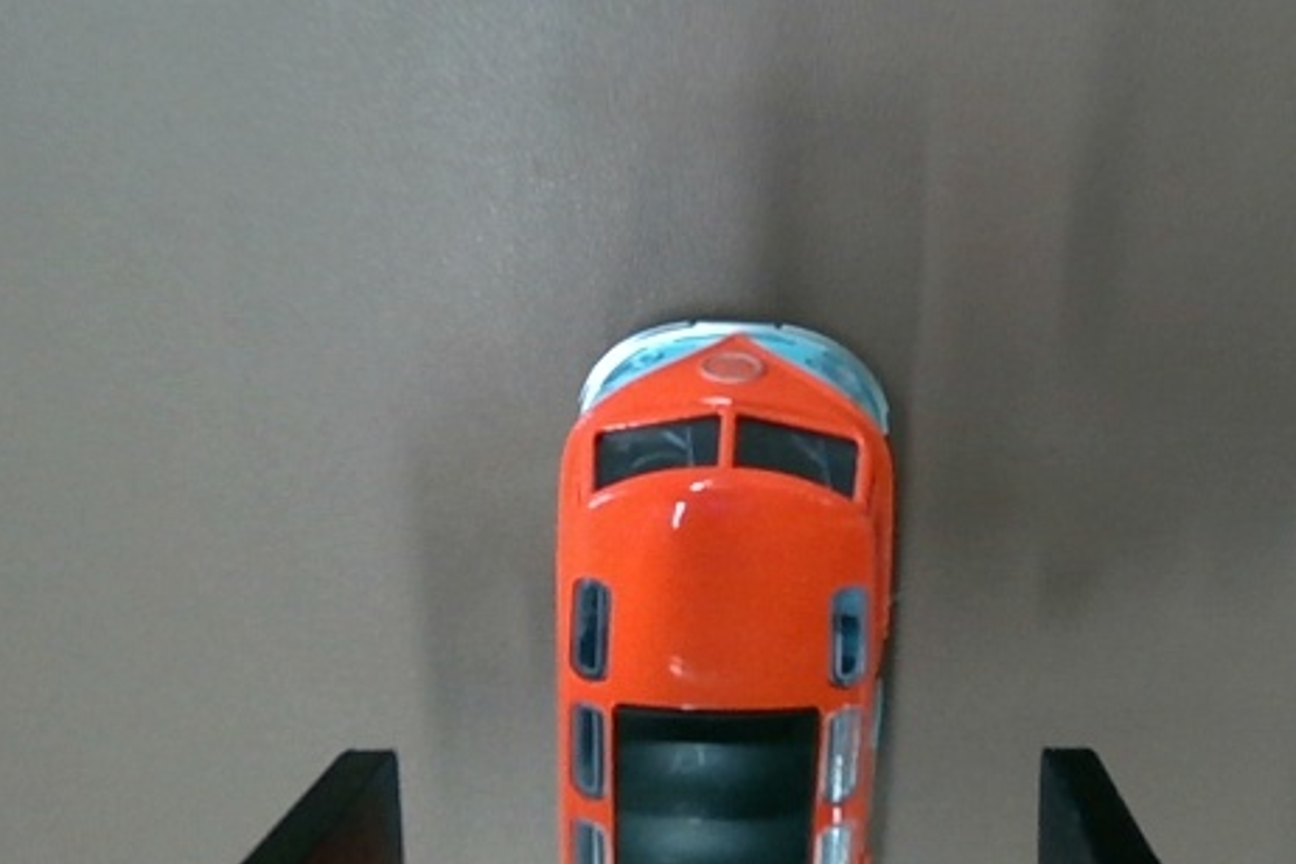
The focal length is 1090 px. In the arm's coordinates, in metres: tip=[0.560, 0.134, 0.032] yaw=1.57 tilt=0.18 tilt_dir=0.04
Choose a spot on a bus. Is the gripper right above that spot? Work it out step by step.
Bus: at (719, 669)
Where the gripper would land: (723, 771)
Error right in the picture ≈ 0.001 m
Error up in the picture ≈ 0.026 m
Picture right, in the arm's axes = (cos(yaw), sin(yaw)) = (cos(1.57), sin(1.57)) = (0.001, 1.000)
Picture up, in the arm's axes = (-sin(yaw), cos(yaw)) = (-1.000, 0.001)
Move = error right × picture right + error up × picture up = 0.001 × (0.001, 1.000) + 0.026 × (-1.000, 0.001) = (-0.026, 0.001) m
New position = tip + move = (0.560, 0.134) + (-0.026, 0.001) = (0.534, 0.135) m
Distance to move = √((-0.026)² + 0.001²) = 0.026 m
Lined up (within 0.02 m)? 0.026 ≥ 0.02, so no
